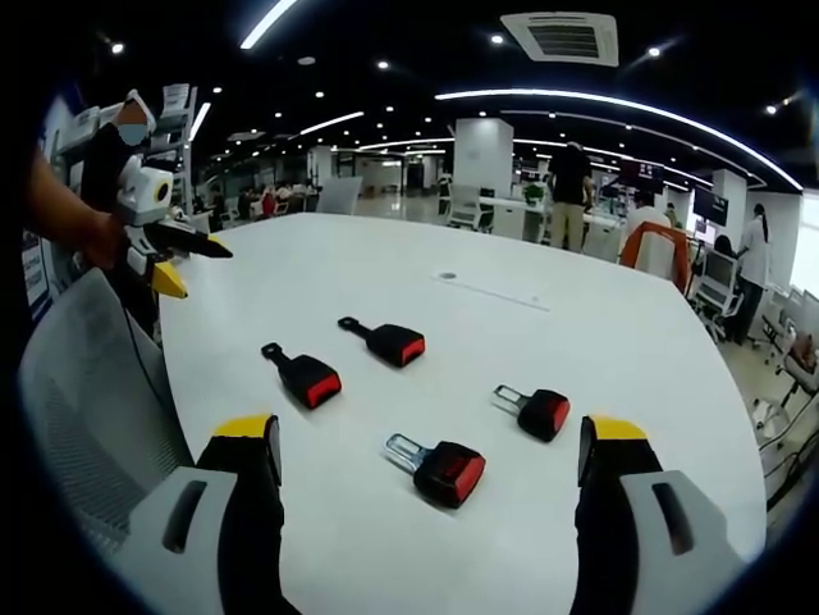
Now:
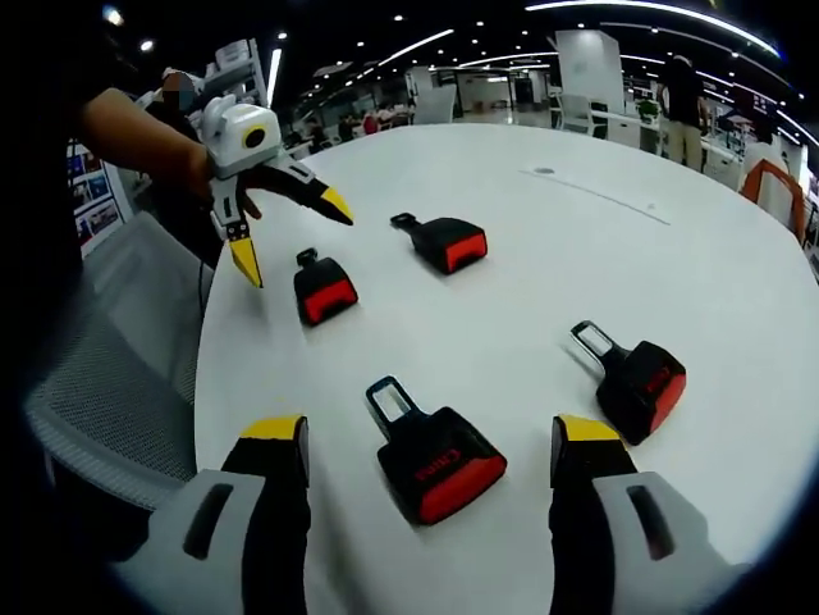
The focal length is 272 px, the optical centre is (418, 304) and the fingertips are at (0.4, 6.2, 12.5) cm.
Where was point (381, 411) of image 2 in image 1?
[399, 454]
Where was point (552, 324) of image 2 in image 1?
[479, 390]
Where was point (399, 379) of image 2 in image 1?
[403, 434]
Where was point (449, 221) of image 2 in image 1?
[394, 327]
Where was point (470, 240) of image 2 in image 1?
[416, 342]
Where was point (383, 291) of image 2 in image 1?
[355, 380]
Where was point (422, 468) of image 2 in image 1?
[447, 469]
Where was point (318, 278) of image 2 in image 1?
[310, 373]
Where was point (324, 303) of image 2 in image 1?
[320, 391]
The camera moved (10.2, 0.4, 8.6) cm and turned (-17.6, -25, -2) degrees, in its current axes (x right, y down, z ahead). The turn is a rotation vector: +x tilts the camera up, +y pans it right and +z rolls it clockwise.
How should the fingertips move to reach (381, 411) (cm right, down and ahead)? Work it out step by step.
In image 1: (399, 454)
Lens distortion: significant, but it mostly cancels in the depth
With the camera's turn undone = (399, 454) rotated by (17.6, 25, 2) degrees = (515, 364)
Parallax in x = 515 - 381 = 134 px
Pixels from centre = 515 - 418 = 97 px
Depth = (focal length * move right - pixels from centre * move ahead) / parallax = (272 * 10.2 - 97 * 8.6) / 134 = (2774.4 - 834.2) / 134 = 1940.2 / 134 = 14.5 cm
Right of the camera ≈ -2.1 cm
Down from the camera ≈ 6.1 cm
Offset = (right, down, depth) - fingertips = (-2.1, 6.1, 14.5) - (0.4, 6.2, 12.5) = (-2.5, -0.1, 2.0) cm
Is that point where the fingertips would close? no
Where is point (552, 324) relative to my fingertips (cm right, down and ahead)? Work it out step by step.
In image 1: (479, 390)
Lens distortion: too large to triangulate
Estimated depth ≈ 18.2 cm
Right of the camera ≈ 9.8 cm
Down from the camera ≈ 1.5 cm
Offset = (right, down, depth) - fingertips = (9.8, 1.5, 18.2) - (0.4, 6.2, 12.5) = (9.4, -4.7, 5.7) cm
Is that point where the fingertips would close? no
